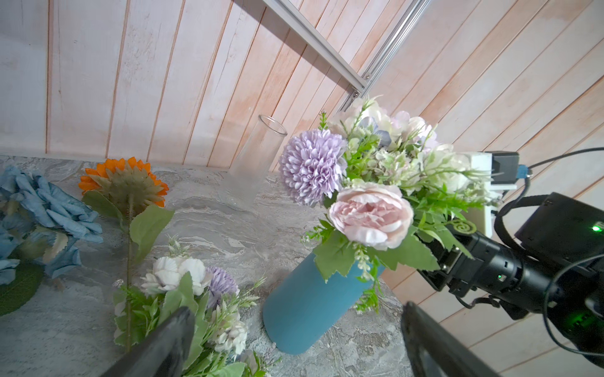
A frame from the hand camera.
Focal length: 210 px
<question>how far left or right do the fingers have to go to be in line with the vase
Give it in mm. A rough figure will do. Write numbers in words.</question>
<answer>right by fourteen millimetres</answer>
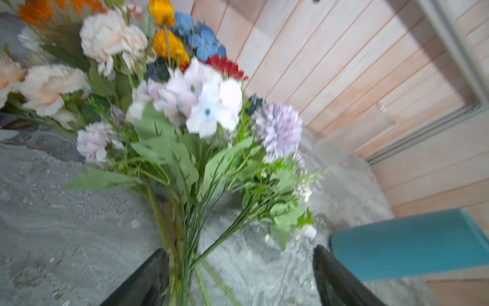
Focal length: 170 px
<question>how far left or right do the fingers have to go to be in line with the teal vase at pixel 410,246
Give it in mm. A rough figure will do. Write numbers in words.</question>
<answer>right by two hundred eighty-two millimetres</answer>
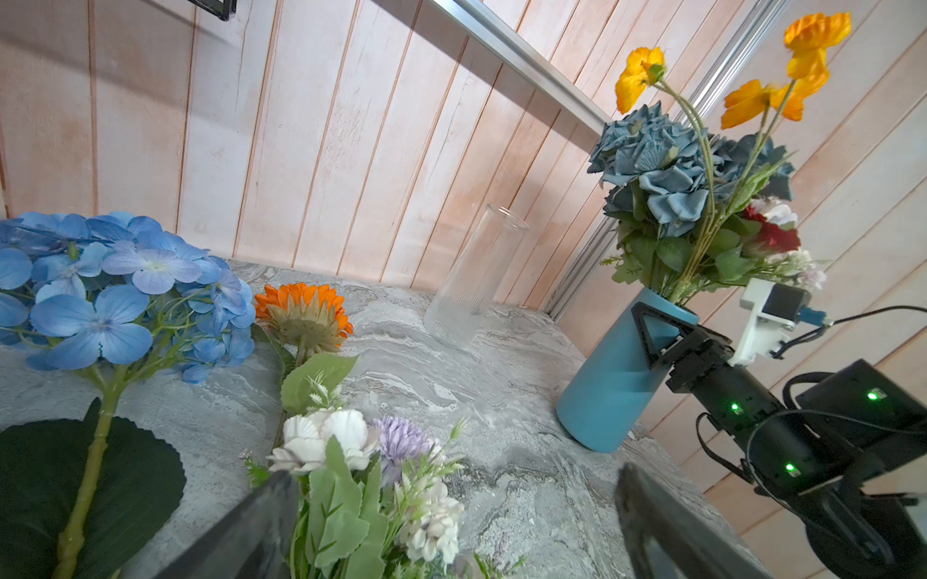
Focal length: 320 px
<question>how far left or right do the fingers have to go to be in line with the blue vase at pixel 616,387
Give it in mm. A rough figure will do. Write numbers in words.</question>
<answer>right by two hundred fifteen millimetres</answer>
